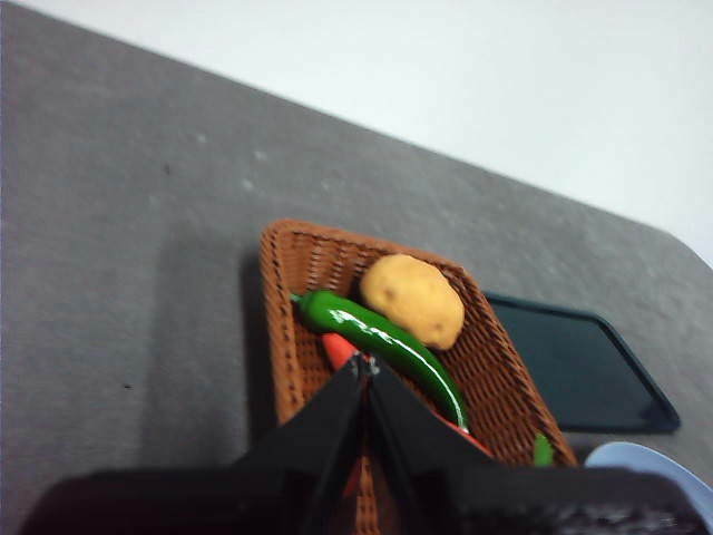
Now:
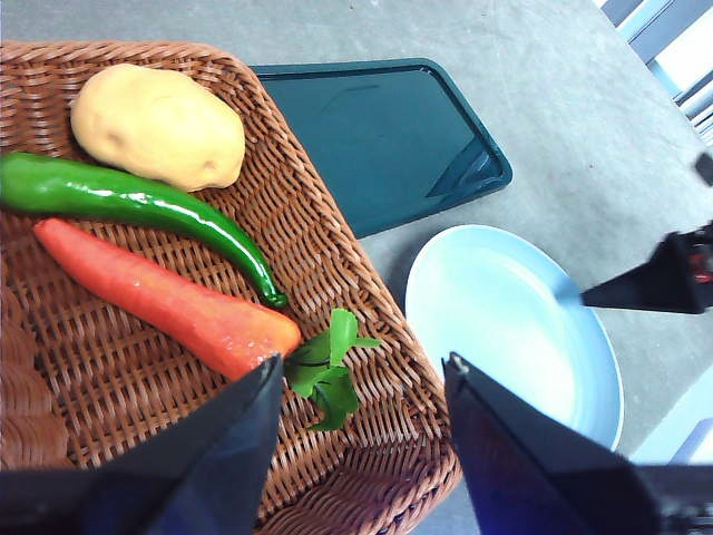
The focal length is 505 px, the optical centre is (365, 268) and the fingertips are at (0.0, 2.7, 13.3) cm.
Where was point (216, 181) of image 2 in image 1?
[439, 342]
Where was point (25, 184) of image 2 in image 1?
[322, 307]
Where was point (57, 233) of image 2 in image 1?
[337, 342]
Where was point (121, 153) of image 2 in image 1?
[389, 304]
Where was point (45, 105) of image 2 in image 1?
[342, 270]
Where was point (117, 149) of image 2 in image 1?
[387, 301]
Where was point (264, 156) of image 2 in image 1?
[474, 334]
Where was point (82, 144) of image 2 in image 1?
[365, 294]
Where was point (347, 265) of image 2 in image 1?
[537, 425]
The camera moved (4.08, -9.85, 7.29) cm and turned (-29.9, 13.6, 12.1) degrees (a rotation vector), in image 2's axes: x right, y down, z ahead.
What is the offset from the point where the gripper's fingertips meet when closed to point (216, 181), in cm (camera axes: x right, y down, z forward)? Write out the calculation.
In image 1: (439, 342)
Lens distortion: small
Corrected for the turn = (439, 342) rotated by (29.9, -13.6, -12.1) degrees = (302, 64)
Parallax in y = 64 - 181 = -117 px
Pixels from centre = 64 - 268 = -204 px
Depth = (focal length * move down - pixels from centre * move ahead) / parallax = (505 * (-9.85) - (-204) * 7.29) / (-117) = (-4974.25 - (-1487.16)) / (-117) = -3487.09 / (-117) = 29.8 cm
Right of the camera = (x - centre x) * depth / focal length = (216 - 365) * 29.8 / 505 = -8.8 cm
Down from the camera = (y - centre y) * depth / focal length = (181 - 268) * 29.8 / 505 = -5.1 cm
Offset = (right, down, depth) - fingertips = (-8.8, -5.1, 29.8) - (0.0, 2.7, 13.3) = (-8.8, -7.8, 16.5) cm
Between the fingers? no
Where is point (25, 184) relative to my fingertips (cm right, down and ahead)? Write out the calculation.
In image 1: (322, 307)
Lens distortion: small
Corrected for the turn = (322, 307) rotated by (29.9, -13.6, -12.1) degrees = (163, 47)
Parallax in x = 163 - 25 = 138 px
Pixels from centre = 163 - 365 = -202 px
Depth = (focal length * move right - pixels from centre * move ahead) / parallax = (505 * 4.08 - (-202) * 7.29) / 138 = (2060.4 - (-1472.58)) / 138 = 3532.98 / 138 = 25.6 cm
Right of the camera = (x - centre x) * depth / focal length = (25 - 365) * 25.6 / 505 = -17.2 cm
Down from the camera = (y - centre y) * depth / focal length = (184 - 268) * 25.6 / 505 = -4.3 cm
Offset = (right, down, depth) - fingertips = (-17.2, -4.3, 25.6) - (0.0, 2.7, 13.3) = (-17.2, -7.0, 12.3) cm
Between the fingers? no
